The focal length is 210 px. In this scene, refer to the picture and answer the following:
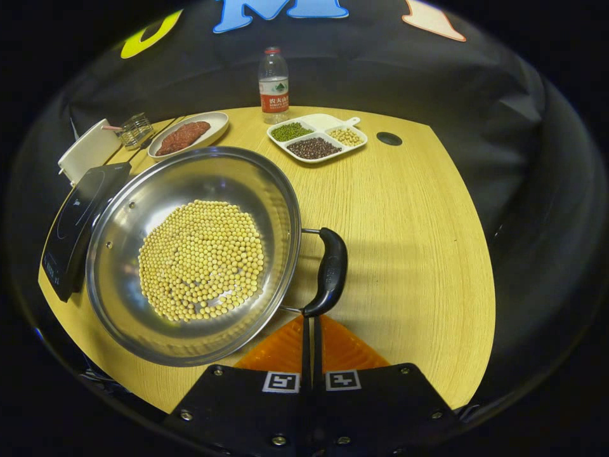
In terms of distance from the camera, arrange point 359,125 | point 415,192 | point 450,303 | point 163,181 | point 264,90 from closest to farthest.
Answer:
point 450,303, point 163,181, point 415,192, point 264,90, point 359,125

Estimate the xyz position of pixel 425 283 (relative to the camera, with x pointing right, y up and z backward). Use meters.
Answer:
(0.140, -0.071, -0.198)

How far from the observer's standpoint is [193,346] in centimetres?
13.3

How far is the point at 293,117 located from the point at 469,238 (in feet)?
1.49

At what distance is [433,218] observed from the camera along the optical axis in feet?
0.81

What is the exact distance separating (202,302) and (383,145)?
40.7 centimetres

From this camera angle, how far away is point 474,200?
0.48m

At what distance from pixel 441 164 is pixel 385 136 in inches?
5.33

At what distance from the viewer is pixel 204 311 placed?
175mm

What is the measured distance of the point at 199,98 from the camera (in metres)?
0.44

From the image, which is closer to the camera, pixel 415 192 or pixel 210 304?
pixel 210 304

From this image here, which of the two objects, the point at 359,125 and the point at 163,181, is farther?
the point at 359,125

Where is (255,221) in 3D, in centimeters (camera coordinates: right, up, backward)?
(-5.5, 1.0, -22.6)

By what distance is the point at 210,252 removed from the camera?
0.701 feet

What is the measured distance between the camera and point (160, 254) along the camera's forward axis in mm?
210

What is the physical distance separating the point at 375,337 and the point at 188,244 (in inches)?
9.48

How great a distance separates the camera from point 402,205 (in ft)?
0.86

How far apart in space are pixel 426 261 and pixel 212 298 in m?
0.25

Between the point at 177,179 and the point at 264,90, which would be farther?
the point at 264,90

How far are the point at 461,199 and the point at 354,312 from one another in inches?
10.94

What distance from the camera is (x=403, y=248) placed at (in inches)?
8.85

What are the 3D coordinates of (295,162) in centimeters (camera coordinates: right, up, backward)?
(-1.5, 12.3, -31.9)

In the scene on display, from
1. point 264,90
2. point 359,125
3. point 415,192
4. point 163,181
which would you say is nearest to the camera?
point 163,181
